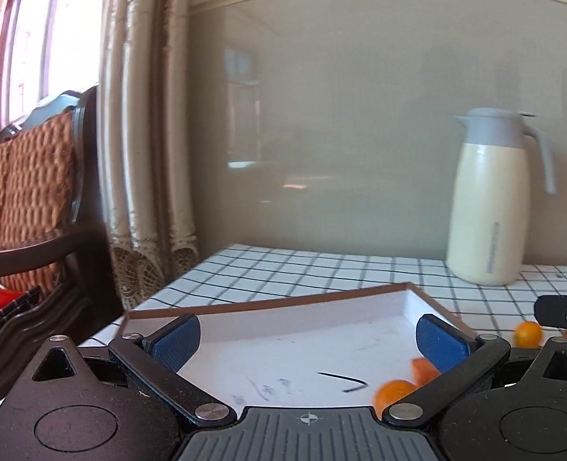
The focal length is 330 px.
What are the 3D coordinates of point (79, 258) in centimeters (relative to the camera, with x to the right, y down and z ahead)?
(-46.8, 6.1, 65.1)

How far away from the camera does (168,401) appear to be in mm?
64

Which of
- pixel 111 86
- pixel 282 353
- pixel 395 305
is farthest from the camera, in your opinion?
pixel 111 86

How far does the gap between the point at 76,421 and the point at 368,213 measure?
0.61m

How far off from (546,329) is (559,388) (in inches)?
14.77

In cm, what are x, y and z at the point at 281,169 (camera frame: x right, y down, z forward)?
(-0.6, -12.2, 65.7)

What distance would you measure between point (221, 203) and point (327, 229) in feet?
0.79

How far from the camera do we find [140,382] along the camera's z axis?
7.3cm

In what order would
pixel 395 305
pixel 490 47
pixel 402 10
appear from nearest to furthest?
pixel 395 305
pixel 490 47
pixel 402 10

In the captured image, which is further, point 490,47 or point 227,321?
point 490,47

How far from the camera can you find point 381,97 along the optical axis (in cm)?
55.7

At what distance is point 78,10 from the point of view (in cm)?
97.9

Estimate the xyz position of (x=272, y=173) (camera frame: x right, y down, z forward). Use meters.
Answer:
(-0.023, -0.114, 0.665)

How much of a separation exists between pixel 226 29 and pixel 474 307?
0.71 m

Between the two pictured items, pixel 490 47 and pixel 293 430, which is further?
pixel 490 47

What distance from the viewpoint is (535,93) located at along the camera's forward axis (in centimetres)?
44.3

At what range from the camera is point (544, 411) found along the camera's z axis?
0.05 meters

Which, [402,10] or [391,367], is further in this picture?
[402,10]

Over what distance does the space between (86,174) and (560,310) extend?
2.762ft

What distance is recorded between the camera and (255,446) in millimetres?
50

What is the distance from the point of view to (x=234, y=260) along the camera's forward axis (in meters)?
0.61

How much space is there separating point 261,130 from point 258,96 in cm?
7.3

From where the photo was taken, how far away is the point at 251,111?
0.65m
